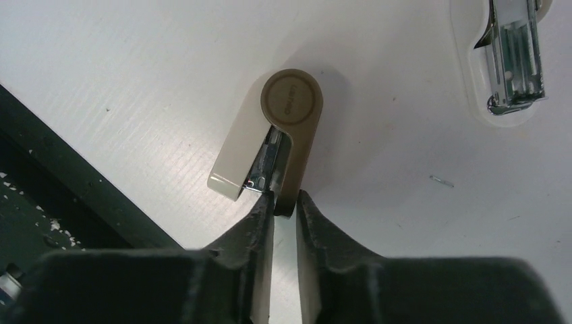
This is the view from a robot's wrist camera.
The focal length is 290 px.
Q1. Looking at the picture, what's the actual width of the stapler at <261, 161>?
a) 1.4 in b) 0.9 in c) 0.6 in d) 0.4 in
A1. a) 1.4 in

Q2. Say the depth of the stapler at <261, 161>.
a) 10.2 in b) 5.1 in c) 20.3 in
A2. b) 5.1 in

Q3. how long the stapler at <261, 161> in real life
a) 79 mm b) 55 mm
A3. b) 55 mm

